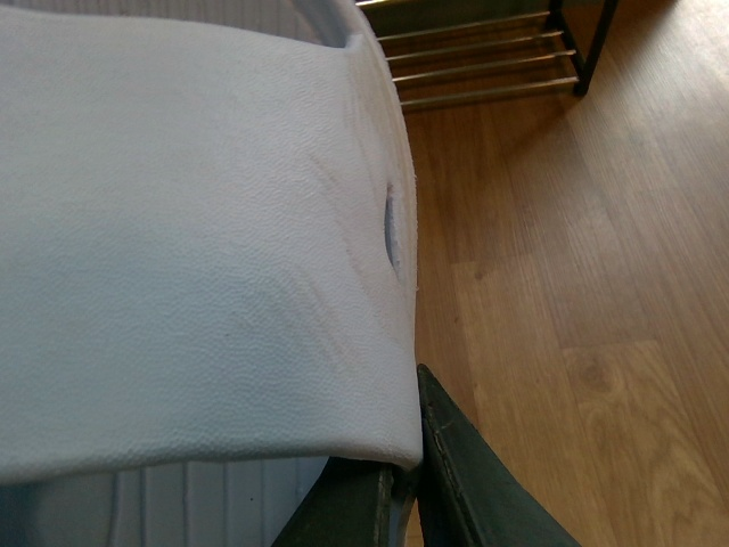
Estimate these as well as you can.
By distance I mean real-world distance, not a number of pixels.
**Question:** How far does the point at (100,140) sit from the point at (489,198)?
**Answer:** 595 millimetres

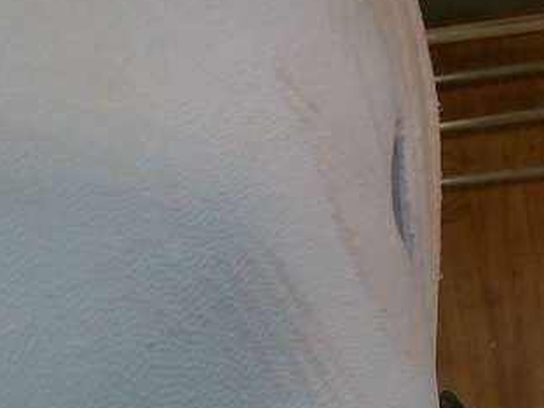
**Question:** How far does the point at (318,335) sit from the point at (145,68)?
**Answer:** 30 millimetres

